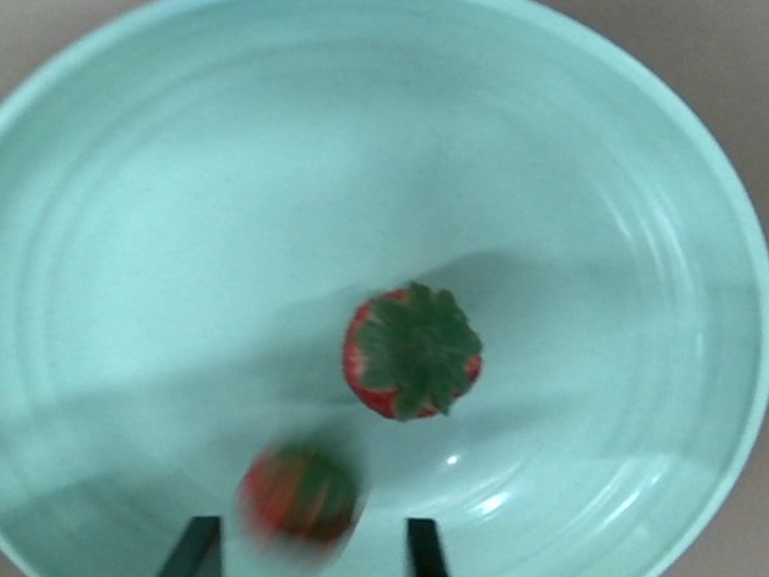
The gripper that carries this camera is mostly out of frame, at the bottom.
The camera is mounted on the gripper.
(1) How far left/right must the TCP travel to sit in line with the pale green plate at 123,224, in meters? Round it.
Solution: 0.04 m left, roughly.
